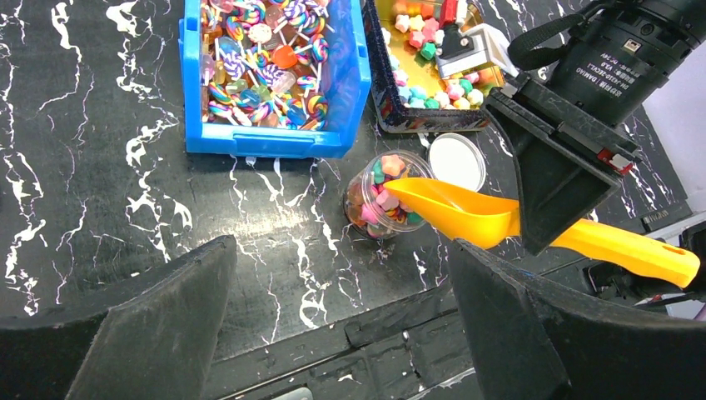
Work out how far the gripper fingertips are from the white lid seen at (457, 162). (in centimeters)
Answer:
35.8 cm
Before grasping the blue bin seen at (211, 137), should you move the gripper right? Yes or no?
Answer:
No
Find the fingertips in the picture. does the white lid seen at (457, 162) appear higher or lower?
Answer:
Higher
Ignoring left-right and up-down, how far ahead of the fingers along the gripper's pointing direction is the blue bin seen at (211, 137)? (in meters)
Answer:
0.158 m
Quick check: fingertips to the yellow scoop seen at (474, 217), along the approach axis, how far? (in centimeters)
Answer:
8.9 cm
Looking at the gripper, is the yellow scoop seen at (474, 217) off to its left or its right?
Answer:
Right
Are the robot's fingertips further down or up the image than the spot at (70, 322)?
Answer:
Up
